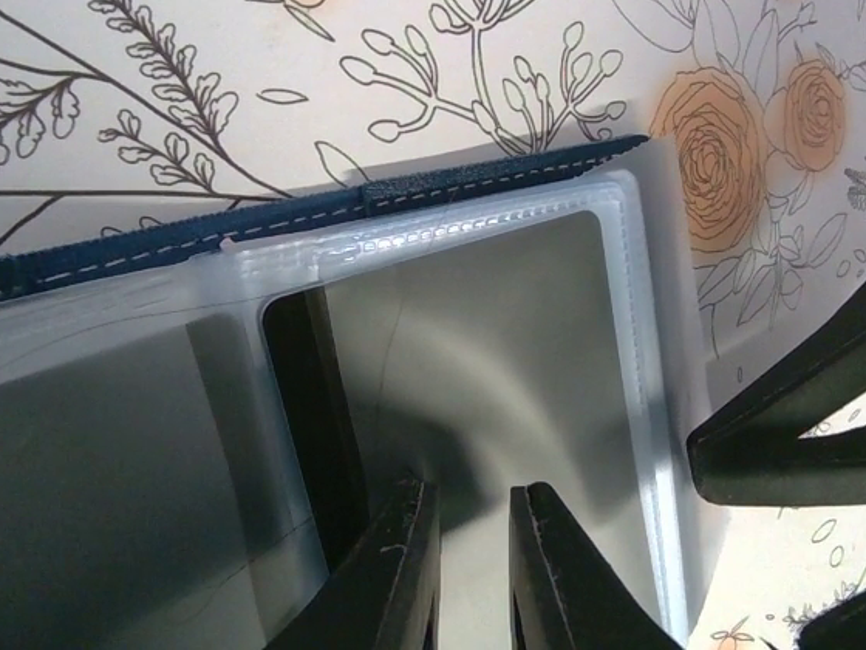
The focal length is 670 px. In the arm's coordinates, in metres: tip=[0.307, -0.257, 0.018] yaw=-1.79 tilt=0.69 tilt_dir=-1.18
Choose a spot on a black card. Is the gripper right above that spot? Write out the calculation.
Black card: pixel (313, 404)
Spot straight below the gripper: (460, 509)
Error right in the picture: about -0.022 m
Error up in the picture: about 0.019 m
Picture right, in the arm's axes = (cos(yaw), sin(yaw)) = (cos(-1.79), sin(-1.79)) = (-0.217, -0.976)
Picture up, in the arm's axes = (-sin(yaw), cos(yaw)) = (0.976, -0.217)
Move = error right * picture right + error up * picture up = -0.022 * (-0.217, -0.976) + 0.019 * (0.976, -0.217) = (0.023, 0.017) m
New position = tip + move = (0.307, -0.257) + (0.023, 0.017) = (0.330, -0.240) m
Distance to move = sqrt(0.023^2 + 0.017^2) = 0.029 m
Lined up (within 0.02 m)? 0.029 >= 0.02, so no
